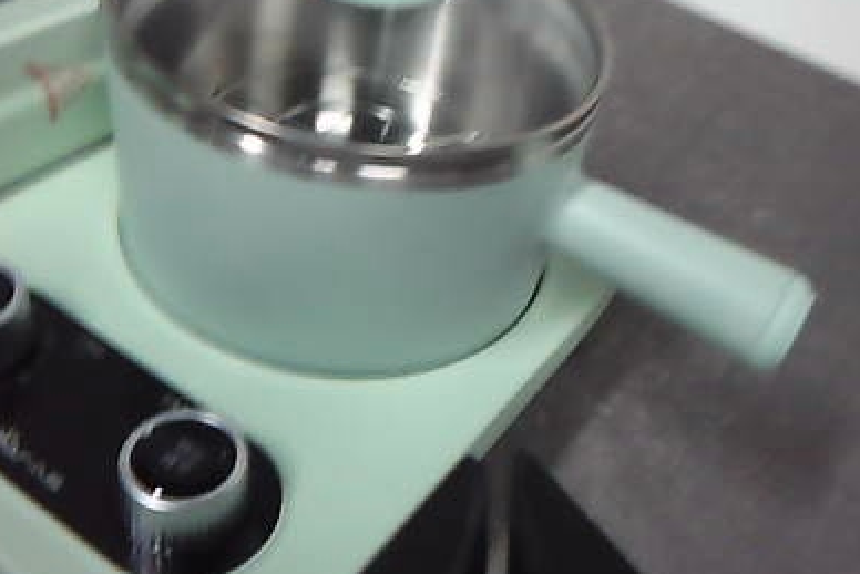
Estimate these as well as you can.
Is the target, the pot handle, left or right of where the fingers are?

Right.

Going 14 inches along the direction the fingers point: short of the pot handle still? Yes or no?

No.

